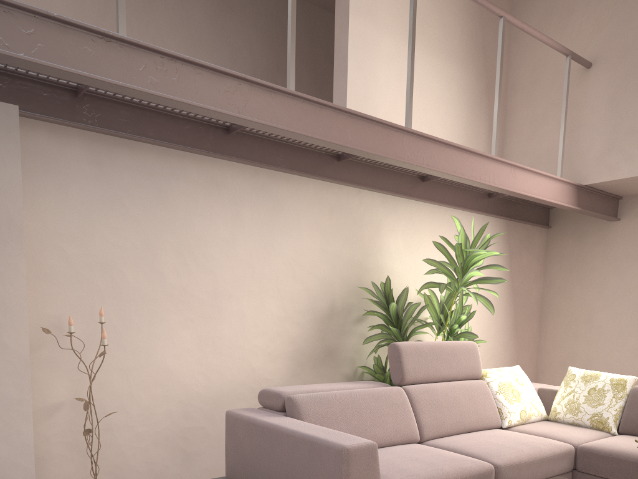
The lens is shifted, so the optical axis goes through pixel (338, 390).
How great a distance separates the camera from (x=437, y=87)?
184 inches

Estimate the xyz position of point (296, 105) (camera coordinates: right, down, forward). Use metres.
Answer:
(-0.22, -1.49, 2.95)

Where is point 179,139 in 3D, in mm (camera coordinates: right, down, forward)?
(-921, -1459, 3283)

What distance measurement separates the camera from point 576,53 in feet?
15.5

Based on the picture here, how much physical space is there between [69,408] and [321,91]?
180 inches

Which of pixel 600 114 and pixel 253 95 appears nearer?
pixel 253 95

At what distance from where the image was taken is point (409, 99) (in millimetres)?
3439

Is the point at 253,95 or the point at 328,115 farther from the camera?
the point at 328,115

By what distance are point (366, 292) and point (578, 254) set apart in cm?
250

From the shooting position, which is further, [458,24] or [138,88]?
[458,24]

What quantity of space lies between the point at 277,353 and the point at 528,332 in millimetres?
3033

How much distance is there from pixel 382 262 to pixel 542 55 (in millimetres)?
2480

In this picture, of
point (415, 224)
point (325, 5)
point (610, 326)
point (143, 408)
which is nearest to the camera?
point (143, 408)

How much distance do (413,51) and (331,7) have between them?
3153mm

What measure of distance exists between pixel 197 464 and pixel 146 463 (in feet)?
1.10

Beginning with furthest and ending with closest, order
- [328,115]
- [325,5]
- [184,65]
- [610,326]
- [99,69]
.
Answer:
[325,5] → [610,326] → [328,115] → [184,65] → [99,69]

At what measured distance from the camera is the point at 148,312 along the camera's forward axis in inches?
130

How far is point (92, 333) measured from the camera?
312 cm

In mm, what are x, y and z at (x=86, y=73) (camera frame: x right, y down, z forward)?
(-1021, -1285, 2290)

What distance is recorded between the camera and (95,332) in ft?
10.3

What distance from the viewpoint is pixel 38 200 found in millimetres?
2884

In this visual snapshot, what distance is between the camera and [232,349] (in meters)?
3.68

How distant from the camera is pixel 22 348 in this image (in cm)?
275
